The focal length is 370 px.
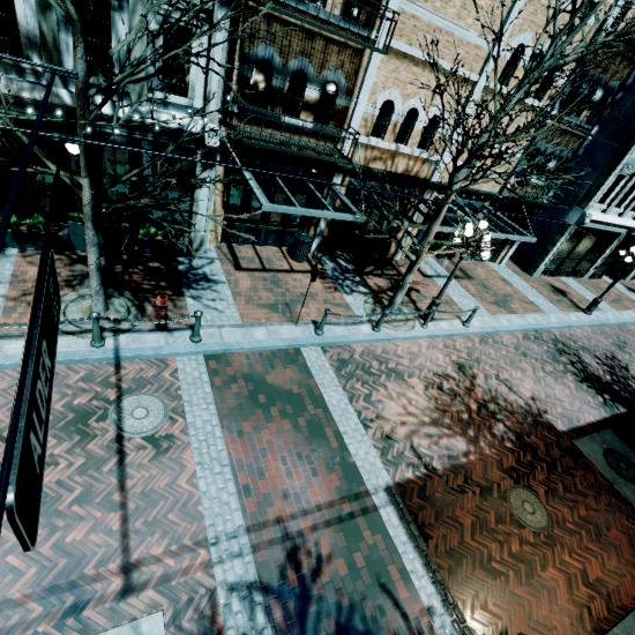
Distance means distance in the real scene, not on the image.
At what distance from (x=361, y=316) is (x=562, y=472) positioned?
21.5ft

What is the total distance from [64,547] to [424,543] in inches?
232

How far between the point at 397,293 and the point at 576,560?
7.73m

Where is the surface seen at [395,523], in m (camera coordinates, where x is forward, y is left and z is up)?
(6.86, -1.49, -3.94)

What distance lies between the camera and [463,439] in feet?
29.8

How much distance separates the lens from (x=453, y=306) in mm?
14149

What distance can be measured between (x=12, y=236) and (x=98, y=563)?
8.16 metres

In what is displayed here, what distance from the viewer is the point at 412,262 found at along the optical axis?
1096 cm

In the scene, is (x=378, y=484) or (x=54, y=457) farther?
(x=378, y=484)

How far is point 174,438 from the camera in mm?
6971

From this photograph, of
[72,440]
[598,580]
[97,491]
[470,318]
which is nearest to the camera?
[97,491]

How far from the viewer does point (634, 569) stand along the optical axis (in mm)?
7557

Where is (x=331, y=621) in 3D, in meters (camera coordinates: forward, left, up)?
(5.39, -0.22, -4.60)

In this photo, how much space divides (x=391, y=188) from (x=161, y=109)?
781cm

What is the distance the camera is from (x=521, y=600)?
6401mm

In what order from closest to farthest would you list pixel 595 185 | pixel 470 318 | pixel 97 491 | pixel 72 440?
pixel 97 491 → pixel 72 440 → pixel 470 318 → pixel 595 185

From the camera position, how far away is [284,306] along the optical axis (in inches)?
433

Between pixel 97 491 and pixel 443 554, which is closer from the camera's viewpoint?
pixel 97 491

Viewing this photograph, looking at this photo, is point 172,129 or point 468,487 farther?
point 172,129

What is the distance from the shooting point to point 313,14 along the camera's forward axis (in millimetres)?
9412

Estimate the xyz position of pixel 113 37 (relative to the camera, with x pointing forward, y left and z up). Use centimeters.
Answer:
(827, 436, 598)

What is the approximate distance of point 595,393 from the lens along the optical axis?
12.6m

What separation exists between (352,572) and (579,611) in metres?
4.46
